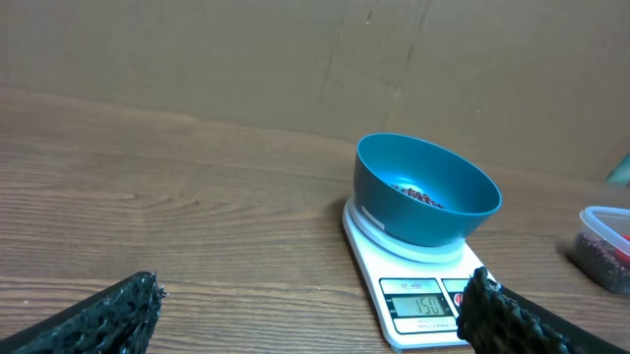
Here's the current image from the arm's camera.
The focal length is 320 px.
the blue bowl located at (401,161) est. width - 14 cm
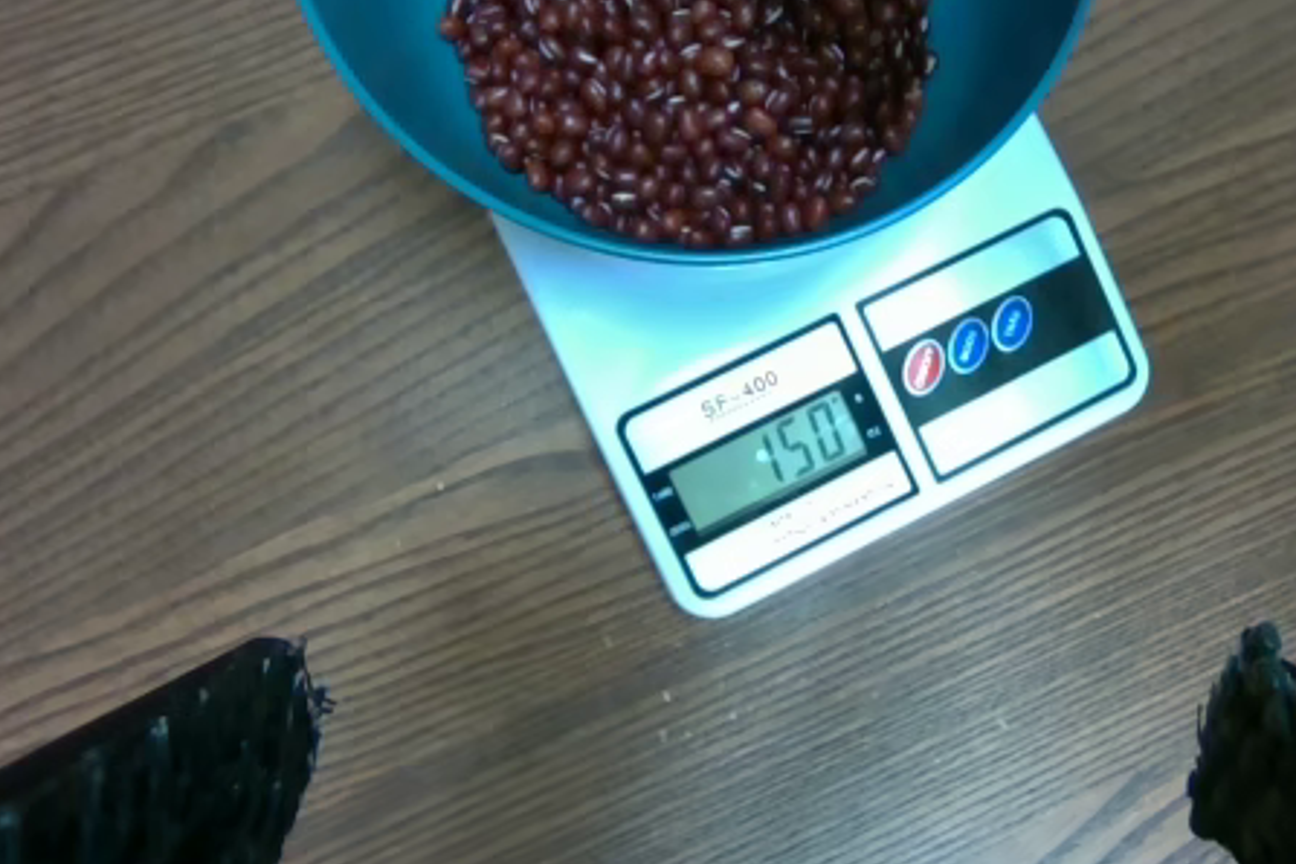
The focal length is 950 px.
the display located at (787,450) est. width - 2 cm
